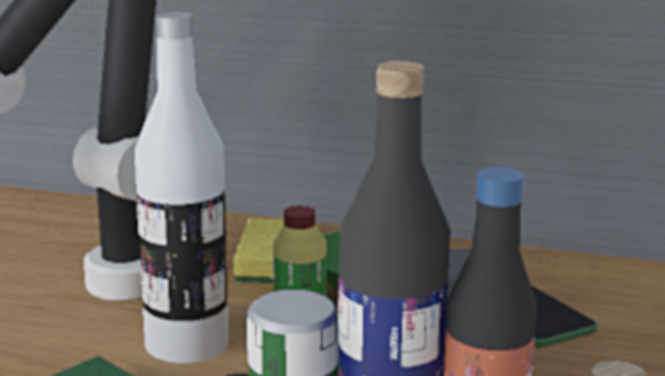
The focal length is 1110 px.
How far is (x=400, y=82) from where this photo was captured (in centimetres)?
72.4

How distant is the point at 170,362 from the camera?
967mm

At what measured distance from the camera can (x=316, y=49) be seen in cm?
141.8

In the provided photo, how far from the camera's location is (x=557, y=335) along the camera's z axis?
101.3 centimetres

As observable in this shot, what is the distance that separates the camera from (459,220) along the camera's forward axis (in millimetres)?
1442

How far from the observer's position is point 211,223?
36.87 inches

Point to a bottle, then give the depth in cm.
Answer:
(489, 346), 75.7 cm

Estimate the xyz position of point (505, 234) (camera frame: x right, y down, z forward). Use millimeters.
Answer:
(114, 31, 745)

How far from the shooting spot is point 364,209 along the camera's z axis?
0.750 m

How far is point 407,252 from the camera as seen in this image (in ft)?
2.427
